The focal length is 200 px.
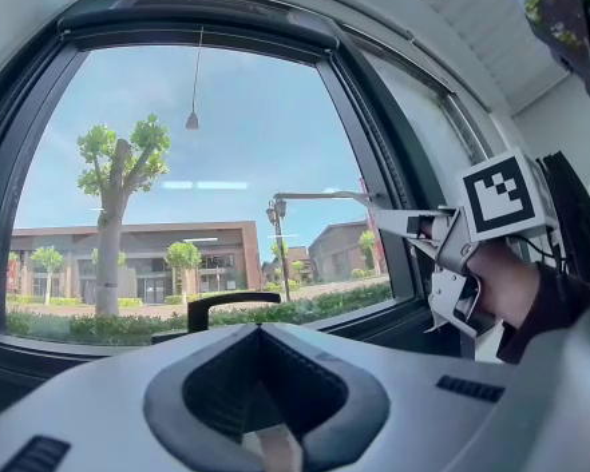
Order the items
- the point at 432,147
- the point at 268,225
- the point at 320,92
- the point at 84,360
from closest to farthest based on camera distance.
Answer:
the point at 84,360 → the point at 268,225 → the point at 320,92 → the point at 432,147

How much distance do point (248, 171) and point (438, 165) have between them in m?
1.172

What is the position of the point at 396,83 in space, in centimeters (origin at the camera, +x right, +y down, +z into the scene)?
(78.7, -109.1, 123.3)

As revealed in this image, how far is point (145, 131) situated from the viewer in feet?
1.001

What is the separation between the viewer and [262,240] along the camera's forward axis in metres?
0.355

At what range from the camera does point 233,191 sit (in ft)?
1.168

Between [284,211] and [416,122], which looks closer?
[284,211]

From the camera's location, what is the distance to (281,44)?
45.3 centimetres

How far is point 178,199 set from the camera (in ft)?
1.017

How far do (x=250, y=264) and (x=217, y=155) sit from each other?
223 millimetres

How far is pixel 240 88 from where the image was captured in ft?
1.404

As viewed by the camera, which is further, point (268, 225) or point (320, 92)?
point (320, 92)

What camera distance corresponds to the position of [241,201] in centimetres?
35.8

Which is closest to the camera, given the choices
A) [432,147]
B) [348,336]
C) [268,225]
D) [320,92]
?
[348,336]

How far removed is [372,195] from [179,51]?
0.651 metres

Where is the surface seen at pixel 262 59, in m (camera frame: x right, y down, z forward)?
(-0.076, -0.542, 0.495)

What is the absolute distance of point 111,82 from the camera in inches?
11.42

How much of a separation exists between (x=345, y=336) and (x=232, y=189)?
308 mm

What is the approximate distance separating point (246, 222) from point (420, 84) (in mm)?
2037

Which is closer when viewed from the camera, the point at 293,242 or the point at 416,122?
the point at 293,242

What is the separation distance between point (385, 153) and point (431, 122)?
132.2 cm

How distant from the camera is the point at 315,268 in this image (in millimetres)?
383

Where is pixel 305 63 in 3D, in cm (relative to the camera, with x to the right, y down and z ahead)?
(5.7, -56.5, 55.0)
